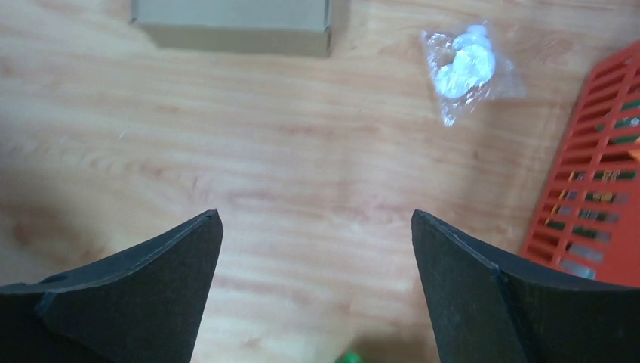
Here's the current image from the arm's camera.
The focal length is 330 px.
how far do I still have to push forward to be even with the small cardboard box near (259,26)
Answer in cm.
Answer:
20.4 cm
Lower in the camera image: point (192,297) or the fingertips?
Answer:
point (192,297)
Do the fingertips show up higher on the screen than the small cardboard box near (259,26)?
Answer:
no
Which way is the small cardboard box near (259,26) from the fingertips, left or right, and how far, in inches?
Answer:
1.8 in left
